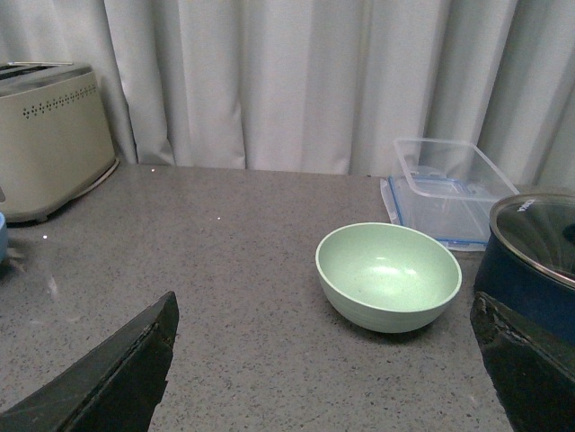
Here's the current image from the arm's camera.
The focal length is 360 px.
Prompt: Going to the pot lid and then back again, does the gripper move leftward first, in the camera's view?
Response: No

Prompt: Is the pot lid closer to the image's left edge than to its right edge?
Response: No

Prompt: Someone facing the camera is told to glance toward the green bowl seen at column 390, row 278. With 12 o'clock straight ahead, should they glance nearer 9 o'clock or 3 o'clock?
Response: 9 o'clock

